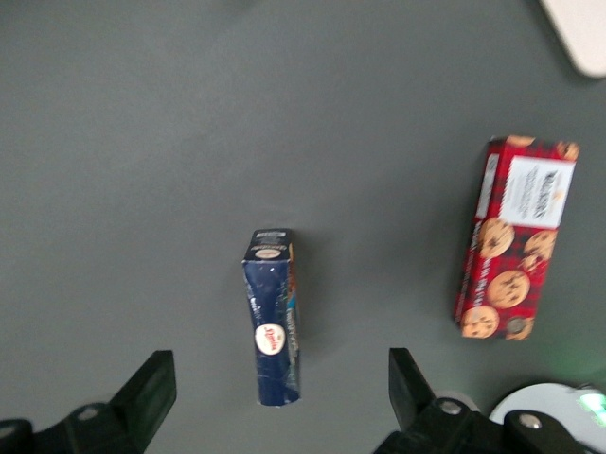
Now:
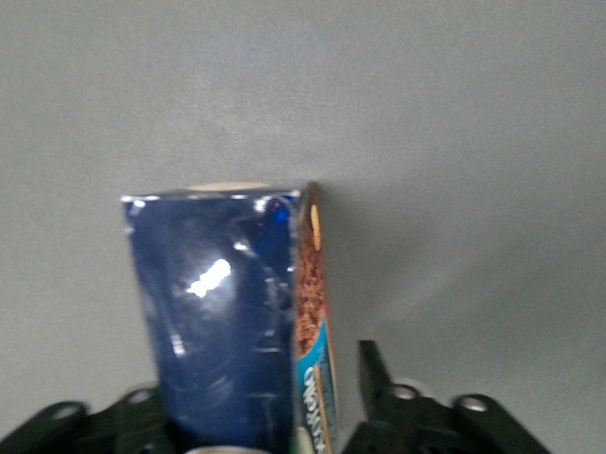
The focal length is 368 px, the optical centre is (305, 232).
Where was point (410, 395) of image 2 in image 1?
on the gripper
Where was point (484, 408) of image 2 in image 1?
on the gripper
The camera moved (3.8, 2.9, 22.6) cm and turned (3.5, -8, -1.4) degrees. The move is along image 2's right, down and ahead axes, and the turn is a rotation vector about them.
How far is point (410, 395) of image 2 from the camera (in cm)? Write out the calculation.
Same point in image 1: it moves with the camera, so can't triangulate
Depth by eye ≈ 10.8 cm
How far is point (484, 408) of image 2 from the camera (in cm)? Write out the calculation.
Same point in image 1: it moves with the camera, so can't triangulate
Depth by eye ≈ 9.9 cm
